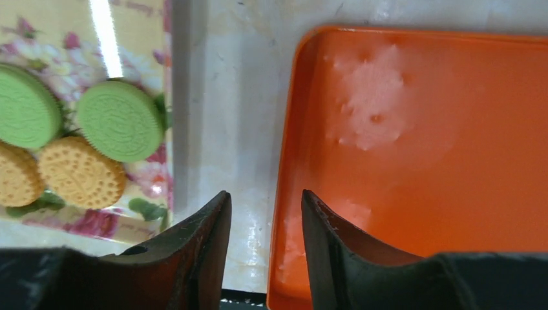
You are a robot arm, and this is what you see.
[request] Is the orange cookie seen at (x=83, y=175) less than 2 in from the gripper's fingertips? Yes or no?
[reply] No.
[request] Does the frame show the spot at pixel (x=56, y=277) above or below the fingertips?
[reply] In the frame, the spot at pixel (x=56, y=277) is below the fingertips.
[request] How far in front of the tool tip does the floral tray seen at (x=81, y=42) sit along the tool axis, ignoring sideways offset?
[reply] The floral tray seen at (x=81, y=42) is 4.8 cm ahead.
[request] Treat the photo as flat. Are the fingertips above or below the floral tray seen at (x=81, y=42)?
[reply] In the photo, the fingertips are below the floral tray seen at (x=81, y=42).
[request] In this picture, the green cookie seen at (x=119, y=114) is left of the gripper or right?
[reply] Easy: left.
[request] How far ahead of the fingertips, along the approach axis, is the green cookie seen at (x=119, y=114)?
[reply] Estimated 2.8 cm.
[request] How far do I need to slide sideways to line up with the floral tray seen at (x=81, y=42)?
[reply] Just about 8.9 cm to the left.
